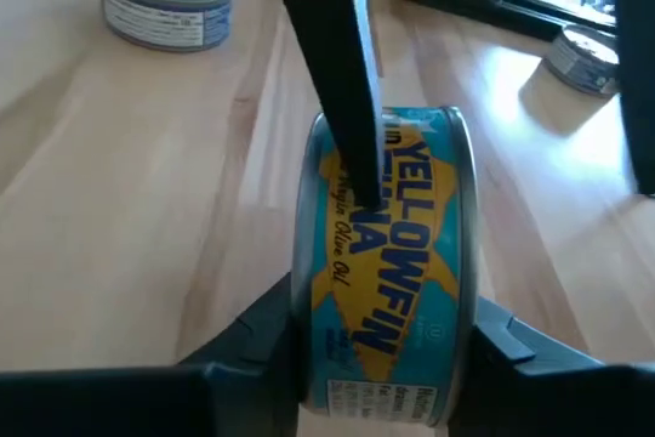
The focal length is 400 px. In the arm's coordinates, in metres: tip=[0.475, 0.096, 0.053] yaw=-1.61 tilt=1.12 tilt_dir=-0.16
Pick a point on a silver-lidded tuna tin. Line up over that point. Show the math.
Silver-lidded tuna tin: pixel (166, 24)
Where the gripper would land: (370, 287)
Error right in the image ≈ -0.110 m
Error up in the image ≈ 0.192 m
Image right, in the arm's axes = (cos(yaw), sin(yaw)) = (cos(-1.61), sin(-1.61)) = (-0.039, -0.999)
Image up, in the arm's axes = (-sin(yaw), cos(yaw)) = (0.999, -0.039)
Move = error right · image right + error up · image up = -0.110 · (-0.039, -0.999) + 0.192 · (0.999, -0.039) = (0.196, 0.102) m
New position = tip + move = (0.475, 0.096) + (0.196, 0.102) = (0.671, 0.198) m
Distance to move = √(0.196² + 0.102²) = 0.221 m
Lined up before the move (within 0.02 m)? 0.221 ≥ 0.02, so no
